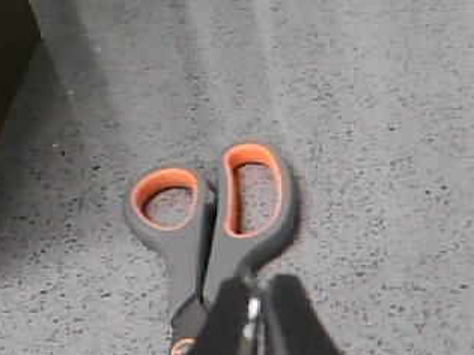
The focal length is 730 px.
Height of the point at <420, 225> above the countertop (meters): 0.000
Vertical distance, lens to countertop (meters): 0.213
